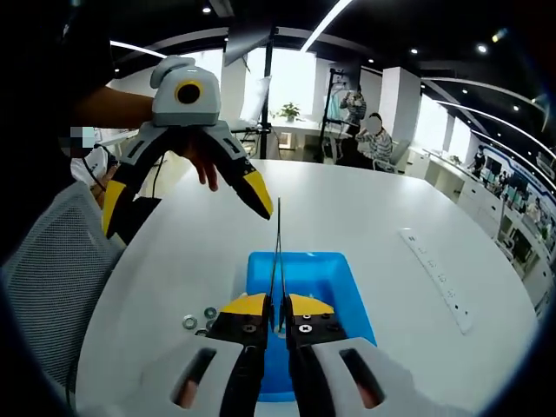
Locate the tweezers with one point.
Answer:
(279, 252)

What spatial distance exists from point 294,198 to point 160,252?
323 millimetres

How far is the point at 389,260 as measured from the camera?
0.942 ft

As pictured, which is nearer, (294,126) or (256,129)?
(256,129)

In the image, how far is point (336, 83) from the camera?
1.478 m

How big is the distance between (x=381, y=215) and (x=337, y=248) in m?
0.208

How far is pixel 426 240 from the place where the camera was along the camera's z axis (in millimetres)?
340

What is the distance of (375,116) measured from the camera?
163.4cm

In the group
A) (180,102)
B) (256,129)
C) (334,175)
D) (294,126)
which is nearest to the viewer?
(180,102)

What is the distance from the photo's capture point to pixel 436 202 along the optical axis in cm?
55.0

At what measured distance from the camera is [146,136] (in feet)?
0.459

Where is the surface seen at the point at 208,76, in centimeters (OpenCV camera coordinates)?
(-6.8, -13.1, 13.1)

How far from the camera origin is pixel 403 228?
0.375m

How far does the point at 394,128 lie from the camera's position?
3057 millimetres

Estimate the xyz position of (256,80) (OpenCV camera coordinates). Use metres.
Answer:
(-0.115, -0.676, 0.759)

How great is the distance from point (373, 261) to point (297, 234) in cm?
15.0

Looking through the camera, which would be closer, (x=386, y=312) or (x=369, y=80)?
(x=386, y=312)

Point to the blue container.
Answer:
[317, 287]

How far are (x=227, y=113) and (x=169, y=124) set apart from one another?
4060 mm
